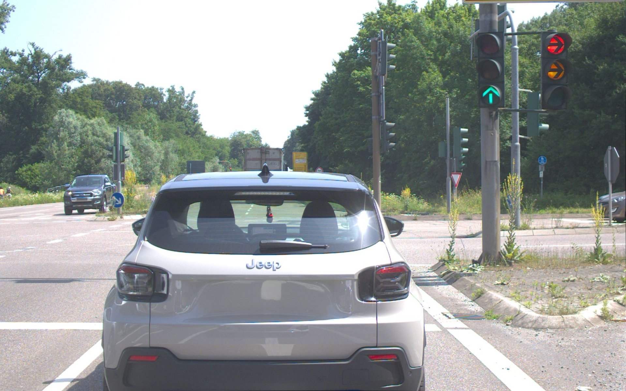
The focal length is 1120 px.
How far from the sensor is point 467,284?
601 inches

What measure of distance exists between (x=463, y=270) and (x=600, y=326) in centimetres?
548

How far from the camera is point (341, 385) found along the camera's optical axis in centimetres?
555

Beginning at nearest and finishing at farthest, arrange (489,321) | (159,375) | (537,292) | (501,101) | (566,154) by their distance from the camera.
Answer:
(159,375) → (489,321) → (537,292) → (566,154) → (501,101)

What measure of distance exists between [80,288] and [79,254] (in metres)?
6.29

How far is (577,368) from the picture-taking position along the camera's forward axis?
29.4ft

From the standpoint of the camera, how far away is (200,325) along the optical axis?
5.57m

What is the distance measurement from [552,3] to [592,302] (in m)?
6.05

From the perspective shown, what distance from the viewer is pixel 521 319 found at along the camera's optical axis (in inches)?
454

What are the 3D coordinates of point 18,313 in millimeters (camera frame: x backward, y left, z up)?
(-12122, 3179, -1321)

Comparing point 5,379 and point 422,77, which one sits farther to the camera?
point 422,77

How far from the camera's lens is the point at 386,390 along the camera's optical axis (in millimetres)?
5555

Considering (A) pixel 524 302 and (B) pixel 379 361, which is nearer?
(B) pixel 379 361

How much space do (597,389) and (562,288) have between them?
4593 millimetres

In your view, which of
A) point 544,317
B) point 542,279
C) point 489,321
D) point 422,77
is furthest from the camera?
point 422,77

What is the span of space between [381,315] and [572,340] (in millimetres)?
5358

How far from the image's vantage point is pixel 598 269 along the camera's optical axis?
1611 cm

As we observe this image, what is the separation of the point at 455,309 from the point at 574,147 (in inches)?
1846

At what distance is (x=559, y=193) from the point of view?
2235 inches

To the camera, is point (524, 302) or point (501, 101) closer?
point (524, 302)

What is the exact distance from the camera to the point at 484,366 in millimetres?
9050

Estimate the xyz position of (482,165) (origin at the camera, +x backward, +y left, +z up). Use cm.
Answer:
(-6631, -1016, 155)

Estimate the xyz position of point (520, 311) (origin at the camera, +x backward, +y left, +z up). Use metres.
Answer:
(-11.77, -2.21, -1.26)
